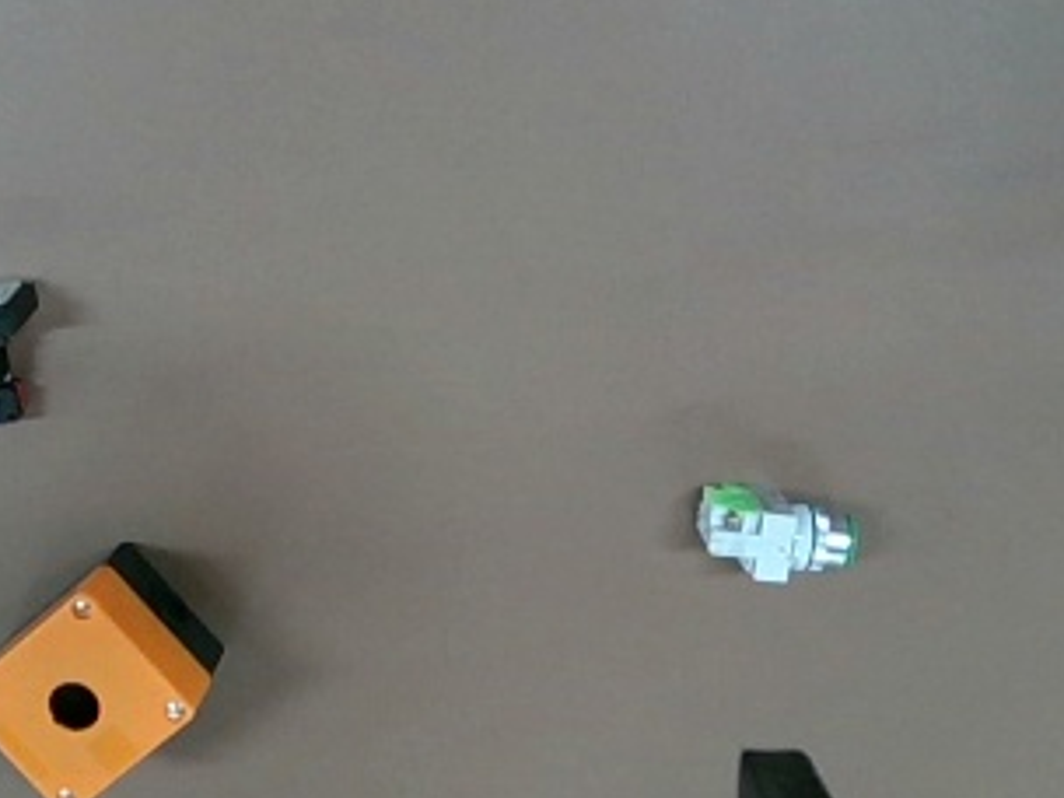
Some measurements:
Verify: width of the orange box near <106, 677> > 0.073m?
yes
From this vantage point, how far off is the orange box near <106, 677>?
That's 56.0cm.
